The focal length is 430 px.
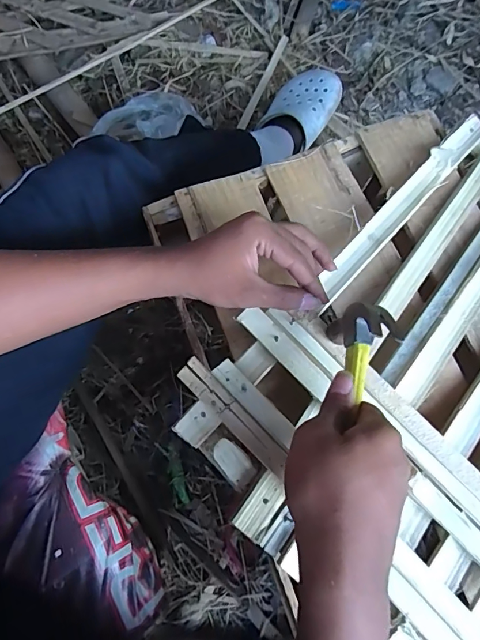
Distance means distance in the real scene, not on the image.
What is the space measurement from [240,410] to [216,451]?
0.04m

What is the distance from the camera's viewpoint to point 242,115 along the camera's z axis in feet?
2.87

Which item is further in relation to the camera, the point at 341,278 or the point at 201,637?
the point at 201,637

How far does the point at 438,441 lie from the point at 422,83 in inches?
33.33

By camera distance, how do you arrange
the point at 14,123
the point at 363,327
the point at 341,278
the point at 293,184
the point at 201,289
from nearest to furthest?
the point at 363,327
the point at 201,289
the point at 341,278
the point at 293,184
the point at 14,123

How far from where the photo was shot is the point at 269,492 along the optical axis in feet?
1.19

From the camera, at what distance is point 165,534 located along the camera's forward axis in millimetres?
711

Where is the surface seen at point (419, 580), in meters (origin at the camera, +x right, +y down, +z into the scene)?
(0.141, 0.204, 0.359)

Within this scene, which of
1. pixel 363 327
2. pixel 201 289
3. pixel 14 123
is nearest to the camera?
pixel 363 327

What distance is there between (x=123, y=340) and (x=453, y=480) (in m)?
0.57

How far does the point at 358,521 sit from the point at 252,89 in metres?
0.87

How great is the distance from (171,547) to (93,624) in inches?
9.67

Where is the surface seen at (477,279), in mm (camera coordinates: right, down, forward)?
(245, -42, 447)

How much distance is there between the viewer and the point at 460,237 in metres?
0.47

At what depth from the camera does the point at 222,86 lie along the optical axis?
878mm

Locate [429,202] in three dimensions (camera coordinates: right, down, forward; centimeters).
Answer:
(20.9, -13.0, 47.2)

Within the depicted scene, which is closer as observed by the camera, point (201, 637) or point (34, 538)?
point (34, 538)

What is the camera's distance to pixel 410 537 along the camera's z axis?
371mm

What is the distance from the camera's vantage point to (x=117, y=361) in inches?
30.53

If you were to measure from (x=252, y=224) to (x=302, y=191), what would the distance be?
0.15 metres

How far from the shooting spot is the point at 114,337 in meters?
0.79

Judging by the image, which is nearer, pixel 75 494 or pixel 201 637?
pixel 75 494

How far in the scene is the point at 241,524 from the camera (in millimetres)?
354
